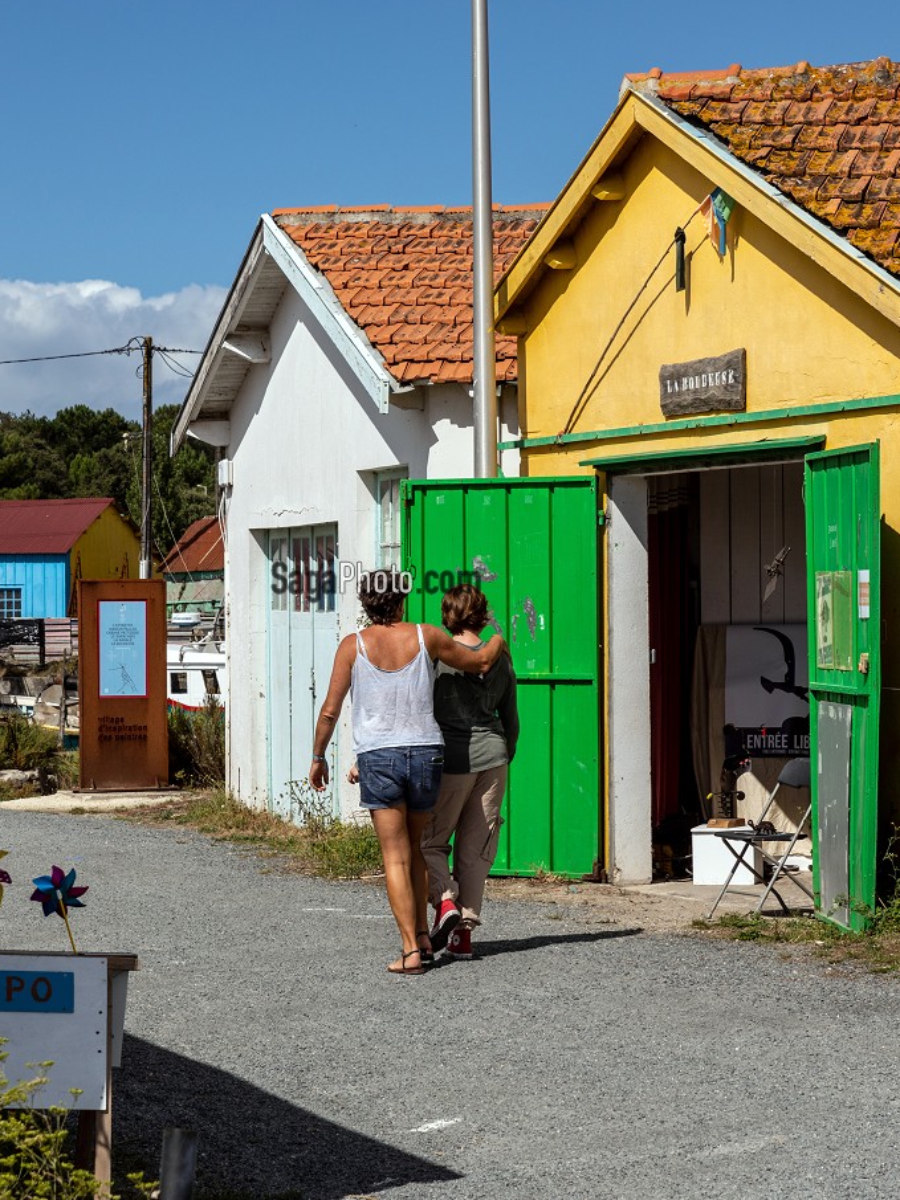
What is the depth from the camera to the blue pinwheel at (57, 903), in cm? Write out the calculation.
Opposite edges: (31, 893), (77, 951)
Real size across the view ≈ 22.1 cm
Apparent size = √((77 − 31)² + (951 − 893)²) = 74 px
Focal length ≈ 1970 px
Distance = focal length × real size ÷ apparent size = 1970 × 22.1 ÷ 74 = 588.3 cm
